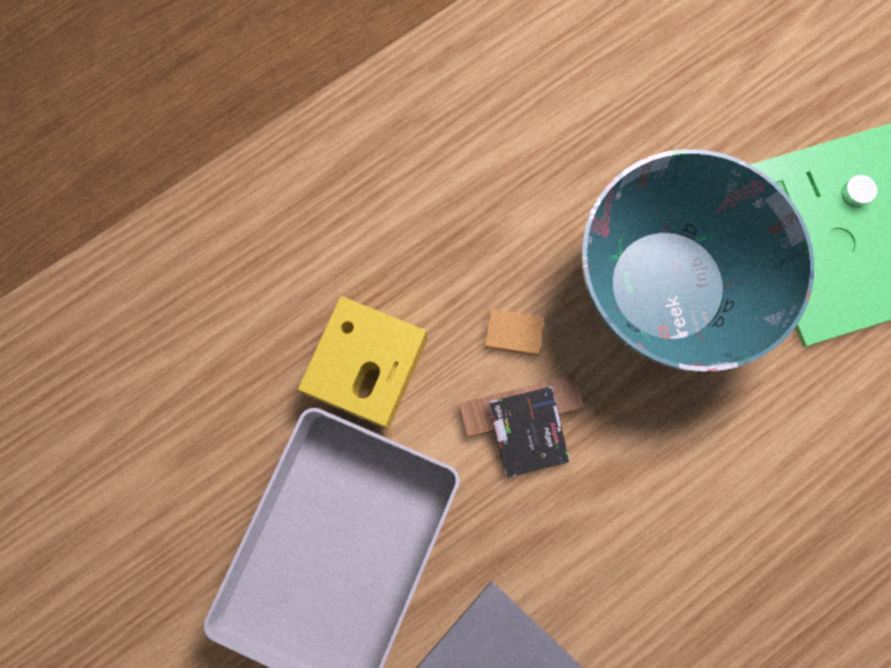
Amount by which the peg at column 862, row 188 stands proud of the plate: 1.4cm
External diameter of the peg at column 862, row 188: 3.0cm
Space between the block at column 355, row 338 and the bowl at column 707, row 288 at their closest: 15.9cm
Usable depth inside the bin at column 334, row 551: 5.0cm
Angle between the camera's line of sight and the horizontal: 78 deg
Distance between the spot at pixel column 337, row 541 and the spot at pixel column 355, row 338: 20.1cm
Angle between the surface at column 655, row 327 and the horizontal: 0 deg
